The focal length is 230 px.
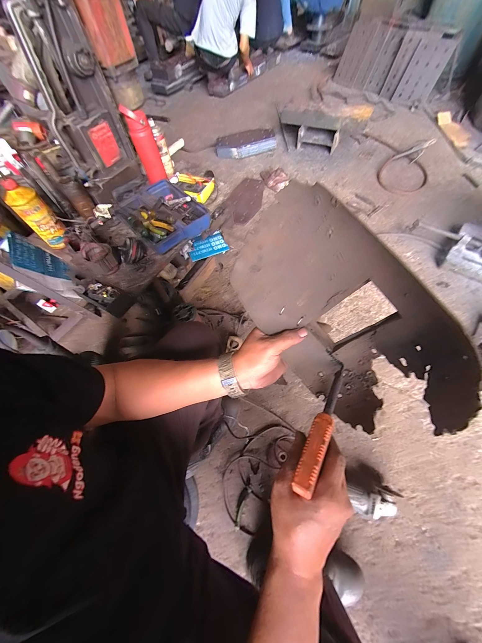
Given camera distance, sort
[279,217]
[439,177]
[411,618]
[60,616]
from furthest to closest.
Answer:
[439,177] → [411,618] → [279,217] → [60,616]

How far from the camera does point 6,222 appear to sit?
3.214ft

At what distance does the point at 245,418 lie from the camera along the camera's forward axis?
80.9 cm

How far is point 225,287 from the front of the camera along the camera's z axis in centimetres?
108.3

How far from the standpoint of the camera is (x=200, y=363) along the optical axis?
36.9cm

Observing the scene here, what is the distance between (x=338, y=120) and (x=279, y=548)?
2.05 meters

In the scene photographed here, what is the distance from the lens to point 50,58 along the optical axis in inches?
26.49

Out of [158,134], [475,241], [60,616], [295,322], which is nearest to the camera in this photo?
[60,616]

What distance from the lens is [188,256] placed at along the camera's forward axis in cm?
104.5

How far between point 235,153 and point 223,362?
1700 mm

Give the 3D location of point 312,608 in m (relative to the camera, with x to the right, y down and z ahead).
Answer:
(0.070, 0.283, 0.227)

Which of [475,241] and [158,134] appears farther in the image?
[475,241]

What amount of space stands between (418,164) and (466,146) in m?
0.44

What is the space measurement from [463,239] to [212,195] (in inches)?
43.77

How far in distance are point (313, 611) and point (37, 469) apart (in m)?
0.29

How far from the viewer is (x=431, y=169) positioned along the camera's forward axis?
4.633ft

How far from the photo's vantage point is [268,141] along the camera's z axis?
1.62 m

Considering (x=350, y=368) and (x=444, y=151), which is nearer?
(x=350, y=368)

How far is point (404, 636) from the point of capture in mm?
550

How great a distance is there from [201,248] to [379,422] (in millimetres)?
973

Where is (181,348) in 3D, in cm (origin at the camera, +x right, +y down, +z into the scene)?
(-11.5, 5.1, 44.6)

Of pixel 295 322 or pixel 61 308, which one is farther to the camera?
pixel 61 308

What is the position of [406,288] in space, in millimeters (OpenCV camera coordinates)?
(162, -33, 227)
